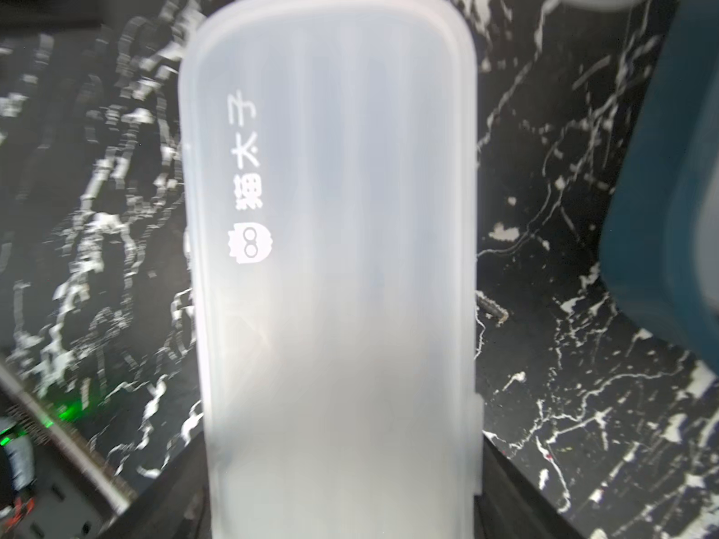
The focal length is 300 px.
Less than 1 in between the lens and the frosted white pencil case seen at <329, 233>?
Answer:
no
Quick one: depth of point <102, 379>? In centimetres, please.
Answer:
~21.2 cm
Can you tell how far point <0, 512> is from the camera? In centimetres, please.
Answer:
~20.4 cm
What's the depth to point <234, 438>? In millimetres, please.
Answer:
~76 mm
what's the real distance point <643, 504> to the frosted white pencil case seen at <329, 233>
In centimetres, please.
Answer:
~21.4 cm
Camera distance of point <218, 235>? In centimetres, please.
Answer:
~7.6 cm
